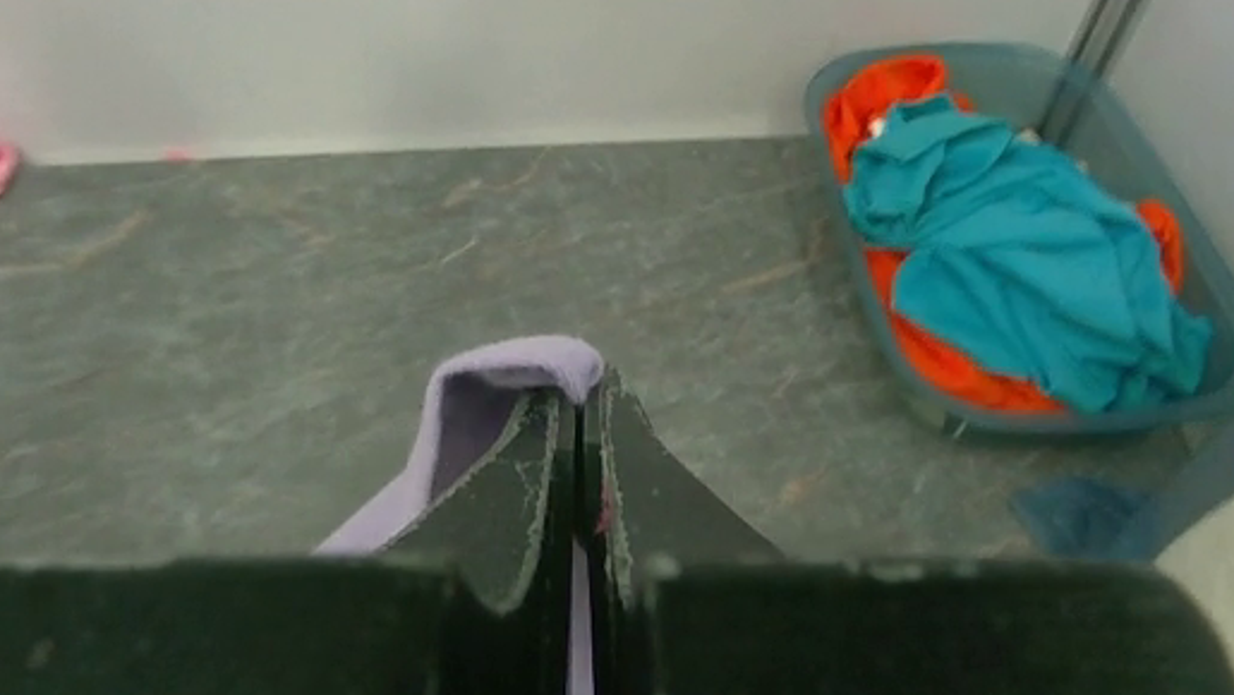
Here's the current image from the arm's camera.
**Question:** How long is the cloth located at (1033, 269) physically? (Unit: cm) Just the number.
**Answer:** 26.9

**Question:** Depth of the cloth located at (1033, 269) from the viewer? (Unit: cm) Just the number.
**Answer:** 61.3

